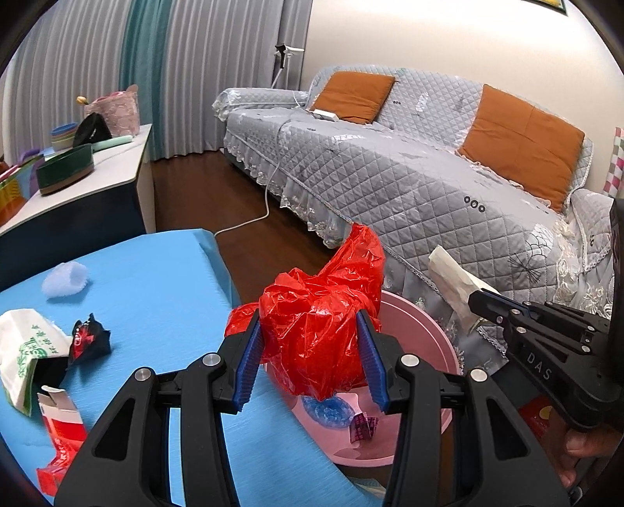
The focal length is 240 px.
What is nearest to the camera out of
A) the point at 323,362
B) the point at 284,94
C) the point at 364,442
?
the point at 323,362

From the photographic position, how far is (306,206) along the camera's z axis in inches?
33.62

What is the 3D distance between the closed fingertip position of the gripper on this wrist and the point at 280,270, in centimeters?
66.5

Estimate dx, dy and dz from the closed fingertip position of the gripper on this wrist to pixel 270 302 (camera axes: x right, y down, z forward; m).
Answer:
(-0.019, -0.013, -0.022)

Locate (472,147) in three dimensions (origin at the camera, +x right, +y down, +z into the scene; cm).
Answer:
(64.5, -43.1, 74.3)

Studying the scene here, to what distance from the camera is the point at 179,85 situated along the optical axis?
140.7cm

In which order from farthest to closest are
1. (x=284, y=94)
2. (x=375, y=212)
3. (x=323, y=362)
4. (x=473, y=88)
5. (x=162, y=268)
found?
(x=284, y=94) > (x=473, y=88) > (x=375, y=212) > (x=162, y=268) > (x=323, y=362)

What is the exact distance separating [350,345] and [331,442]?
1.339ft

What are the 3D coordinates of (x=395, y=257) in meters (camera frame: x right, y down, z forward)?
(0.208, 0.007, 0.579)

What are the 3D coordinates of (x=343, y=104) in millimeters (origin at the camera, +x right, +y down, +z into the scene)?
(180, -880, 1212)

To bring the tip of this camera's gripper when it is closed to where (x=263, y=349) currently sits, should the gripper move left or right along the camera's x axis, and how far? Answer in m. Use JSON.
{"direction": "left", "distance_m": 0.024}

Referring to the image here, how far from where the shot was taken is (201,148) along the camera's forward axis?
1875 millimetres

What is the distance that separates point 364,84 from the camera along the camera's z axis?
113.9 cm

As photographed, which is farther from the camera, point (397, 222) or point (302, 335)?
point (397, 222)

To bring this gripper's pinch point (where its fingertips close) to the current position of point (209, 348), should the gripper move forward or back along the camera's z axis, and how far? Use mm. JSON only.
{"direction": "forward", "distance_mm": 70}

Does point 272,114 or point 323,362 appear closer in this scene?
point 323,362

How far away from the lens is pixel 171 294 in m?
0.243

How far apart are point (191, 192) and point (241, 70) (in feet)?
4.500

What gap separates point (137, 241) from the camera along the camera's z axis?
0.306 meters

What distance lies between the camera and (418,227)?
0.501m

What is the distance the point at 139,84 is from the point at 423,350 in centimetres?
227.1

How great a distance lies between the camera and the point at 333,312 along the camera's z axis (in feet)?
0.352

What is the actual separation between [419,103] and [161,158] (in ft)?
6.734

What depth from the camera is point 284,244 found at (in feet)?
2.979

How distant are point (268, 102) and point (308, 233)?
117.9 cm

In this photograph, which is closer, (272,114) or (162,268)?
(162,268)

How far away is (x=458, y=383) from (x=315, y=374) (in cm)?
6.4
